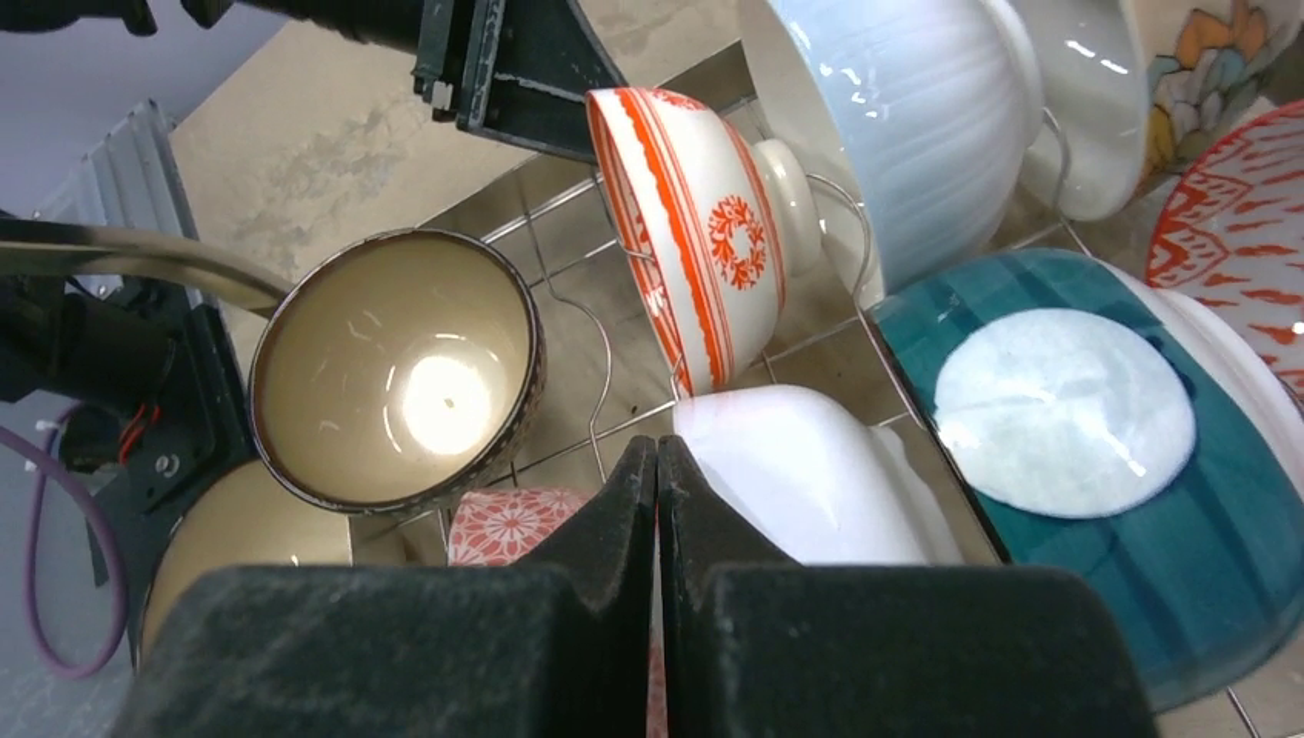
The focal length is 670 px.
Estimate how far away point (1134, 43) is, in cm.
15.8
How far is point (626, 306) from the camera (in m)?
0.341
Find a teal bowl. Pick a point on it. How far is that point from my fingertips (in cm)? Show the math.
Where the fingertips would meet: at (657, 448), depth ≈ 15.0 cm
Teal bowl: at (1115, 418), depth ≈ 12.2 cm
Ahead = object depth - fingertip depth = 12.2 - 15.0 = -2.8 cm
Right of the fingertips ≈ 8.5 cm
Down from the fingertips ≈ -0.8 cm
Straight-line distance = sqrt(ahead^2 + right^2 + down^2) = sqrt((-2.8)^2 + 8.5^2 + (-0.8)^2) = 9.0 cm
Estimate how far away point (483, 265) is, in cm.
25.5
